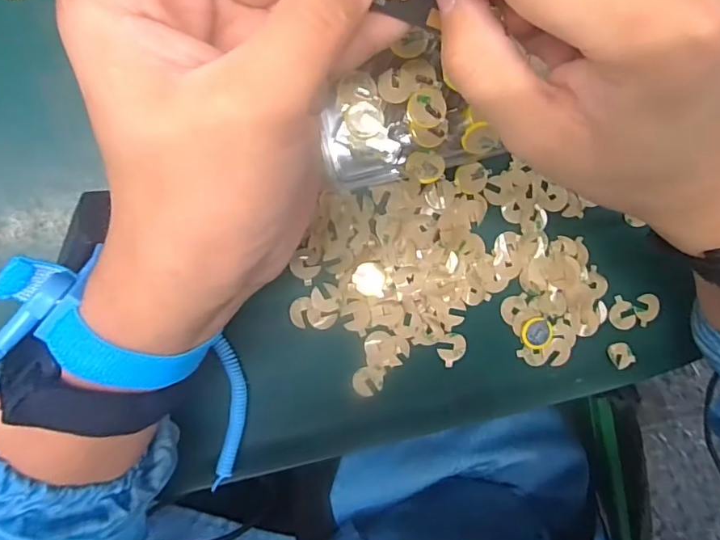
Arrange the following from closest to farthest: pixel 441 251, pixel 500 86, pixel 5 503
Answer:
pixel 500 86 → pixel 5 503 → pixel 441 251

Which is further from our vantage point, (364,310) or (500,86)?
(364,310)

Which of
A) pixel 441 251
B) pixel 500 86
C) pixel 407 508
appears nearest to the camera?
pixel 500 86

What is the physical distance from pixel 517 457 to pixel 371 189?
0.295 m

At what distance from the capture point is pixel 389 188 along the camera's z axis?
295mm

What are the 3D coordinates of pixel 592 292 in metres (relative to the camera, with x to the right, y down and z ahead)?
(0.148, 0.013, 0.313)

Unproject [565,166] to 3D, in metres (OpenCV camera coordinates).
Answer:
(0.070, -0.035, 0.164)

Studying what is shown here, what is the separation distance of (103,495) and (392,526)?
0.744 feet

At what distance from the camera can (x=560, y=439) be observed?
0.475m

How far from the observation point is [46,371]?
0.191 m

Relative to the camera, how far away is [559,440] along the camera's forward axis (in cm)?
47.5

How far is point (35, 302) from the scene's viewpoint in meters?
0.185

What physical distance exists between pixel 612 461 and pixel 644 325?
234 mm

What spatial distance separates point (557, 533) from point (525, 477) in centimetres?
4.7

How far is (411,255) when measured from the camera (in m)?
0.302

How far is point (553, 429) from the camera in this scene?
475 mm

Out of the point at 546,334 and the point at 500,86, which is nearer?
the point at 500,86

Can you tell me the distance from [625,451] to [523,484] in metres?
0.121

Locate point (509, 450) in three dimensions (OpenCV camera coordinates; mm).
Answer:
(134, 155, 456)

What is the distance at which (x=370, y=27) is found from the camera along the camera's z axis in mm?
170

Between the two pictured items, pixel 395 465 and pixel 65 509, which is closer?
pixel 65 509

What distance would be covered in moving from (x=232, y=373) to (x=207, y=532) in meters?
0.239

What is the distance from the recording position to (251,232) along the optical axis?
15.6 cm
